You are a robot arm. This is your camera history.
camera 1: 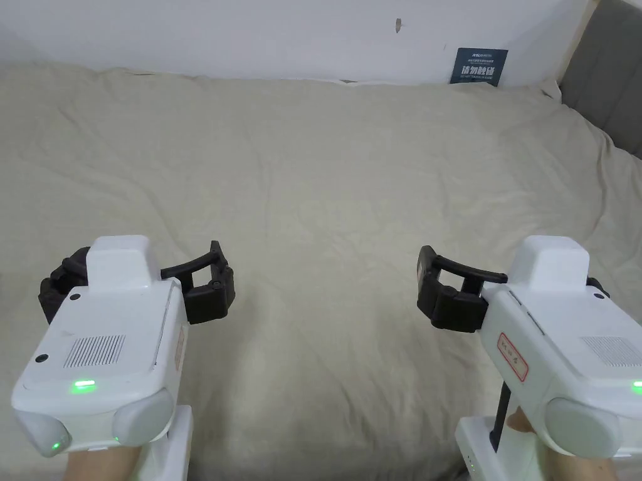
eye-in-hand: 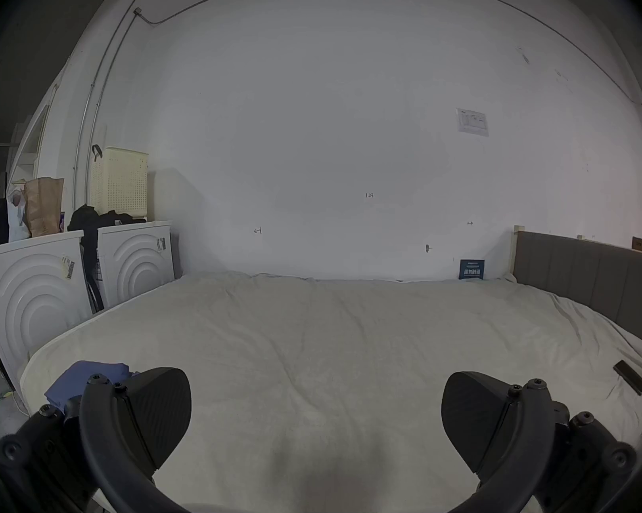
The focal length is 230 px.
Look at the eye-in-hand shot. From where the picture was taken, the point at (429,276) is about 47.4 in away.
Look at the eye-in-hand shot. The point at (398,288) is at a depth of 40.5 in.
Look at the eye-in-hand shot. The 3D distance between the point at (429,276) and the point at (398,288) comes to 12.2 in.
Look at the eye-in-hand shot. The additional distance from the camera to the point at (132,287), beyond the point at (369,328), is 10.9 in.
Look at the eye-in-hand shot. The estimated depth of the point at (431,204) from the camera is 45.1 in.
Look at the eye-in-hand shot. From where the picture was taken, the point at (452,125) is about 41.2 in away.
